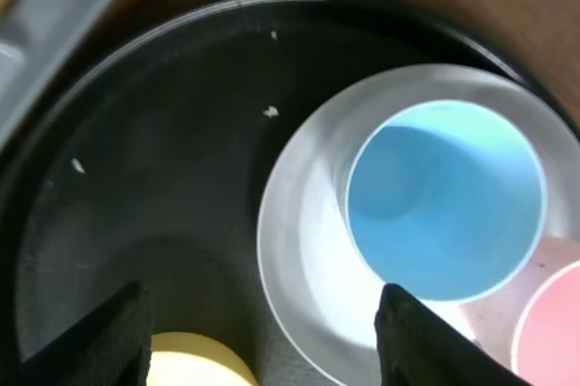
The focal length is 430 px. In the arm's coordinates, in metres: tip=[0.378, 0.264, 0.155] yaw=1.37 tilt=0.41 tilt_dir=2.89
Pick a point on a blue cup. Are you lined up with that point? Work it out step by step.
Blue cup: at (426, 150)
Spot straight below the gripper: (257, 208)
Offset right in the picture: about 0.094 m
Offset up in the picture: about 0.031 m
Picture right, in the arm's axes = (cos(yaw), sin(yaw)) = (cos(1.37), sin(1.37)) = (0.199, 0.980)
Picture up, in the arm's axes = (-sin(yaw), cos(yaw)) = (-0.980, 0.199)
Move = offset right * picture right + offset up * picture up = 0.094 * (0.199, 0.980) + 0.031 * (-0.980, 0.199) = (-0.012, 0.098) m
Goal = tip + move = (0.378, 0.264) + (-0.012, 0.098) = (0.366, 0.362) m
Length of the move = sqrt((-0.012)^2 + 0.098^2) = 0.099 m
Lined up (within 0.02 m)? 0.099 >= 0.02, so no
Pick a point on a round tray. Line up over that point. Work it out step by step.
Round tray: at (126, 201)
Spot straight below the gripper: (257, 208)
Offset right in the picture: about -0.076 m
Offset up in the picture: about 0.001 m
Picture right, in the arm's axes = (cos(yaw), sin(yaw)) = (cos(1.37), sin(1.37)) = (0.199, 0.980)
Picture up, in the arm's axes = (-sin(yaw), cos(yaw)) = (-0.980, 0.199)
Move = offset right * picture right + offset up * picture up = -0.076 * (0.199, 0.980) + 0.001 * (-0.980, 0.199) = (-0.016, -0.074) m
Goal = tip + move = (0.378, 0.264) + (-0.016, -0.074) = (0.362, 0.190) m
Length of the move = sqrt((-0.016)^2 + (-0.074)^2) = 0.076 m
Already lined up (within 0.02 m)? 0.076 >= 0.02, so no
